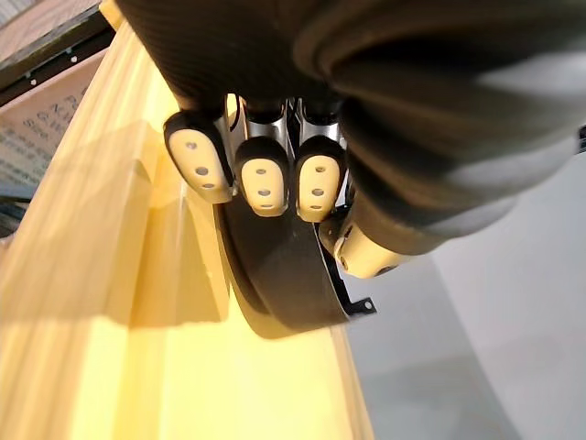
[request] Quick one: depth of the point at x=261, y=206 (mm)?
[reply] 117mm.
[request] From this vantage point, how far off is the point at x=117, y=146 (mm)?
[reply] 115mm.
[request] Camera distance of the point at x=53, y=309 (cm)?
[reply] 10.7cm.
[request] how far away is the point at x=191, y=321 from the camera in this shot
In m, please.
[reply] 0.125m.
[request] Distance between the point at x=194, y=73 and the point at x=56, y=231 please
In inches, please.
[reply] 3.7in.
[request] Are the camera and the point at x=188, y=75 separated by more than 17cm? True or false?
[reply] False.
